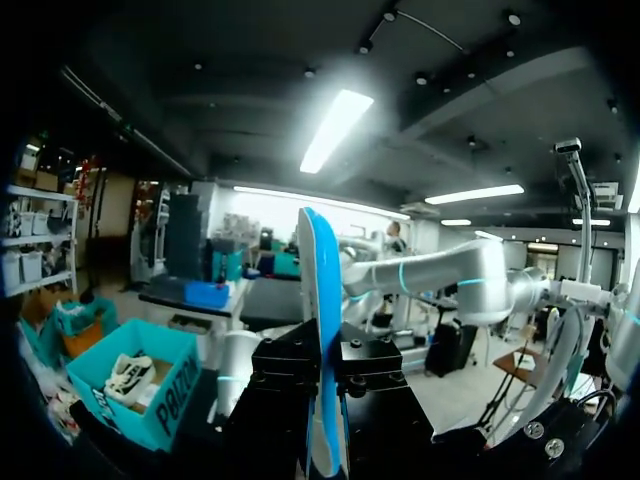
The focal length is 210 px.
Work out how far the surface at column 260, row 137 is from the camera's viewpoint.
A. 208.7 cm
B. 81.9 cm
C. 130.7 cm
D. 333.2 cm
D

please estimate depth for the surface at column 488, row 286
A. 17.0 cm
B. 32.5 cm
B

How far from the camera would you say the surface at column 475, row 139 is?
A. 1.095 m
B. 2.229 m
B

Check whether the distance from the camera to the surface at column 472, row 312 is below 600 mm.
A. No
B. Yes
B

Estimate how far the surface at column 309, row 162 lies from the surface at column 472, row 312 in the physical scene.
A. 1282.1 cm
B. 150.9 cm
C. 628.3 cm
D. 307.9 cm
D

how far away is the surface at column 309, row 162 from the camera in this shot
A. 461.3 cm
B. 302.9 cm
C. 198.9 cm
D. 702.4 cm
B

